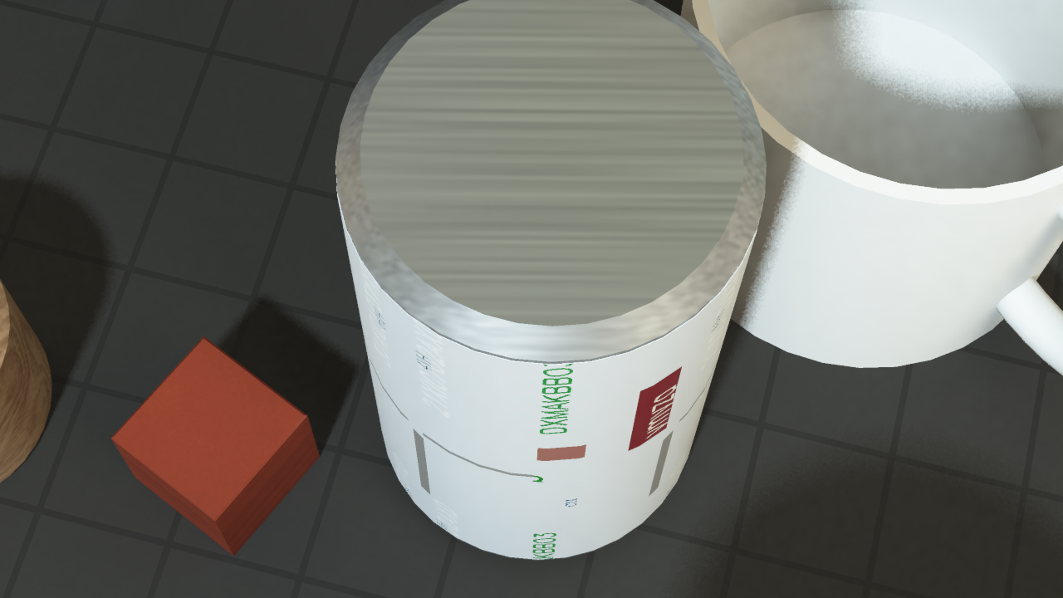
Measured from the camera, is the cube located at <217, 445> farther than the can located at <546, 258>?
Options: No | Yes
Yes

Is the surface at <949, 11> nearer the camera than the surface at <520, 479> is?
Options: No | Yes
No

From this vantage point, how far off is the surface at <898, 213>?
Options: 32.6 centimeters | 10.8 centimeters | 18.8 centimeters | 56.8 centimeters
32.6 centimeters

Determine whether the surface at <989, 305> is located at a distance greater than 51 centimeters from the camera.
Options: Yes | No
No

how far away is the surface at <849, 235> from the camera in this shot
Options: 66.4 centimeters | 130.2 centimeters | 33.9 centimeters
33.9 centimeters

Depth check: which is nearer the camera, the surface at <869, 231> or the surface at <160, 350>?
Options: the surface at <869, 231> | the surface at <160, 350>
the surface at <869, 231>

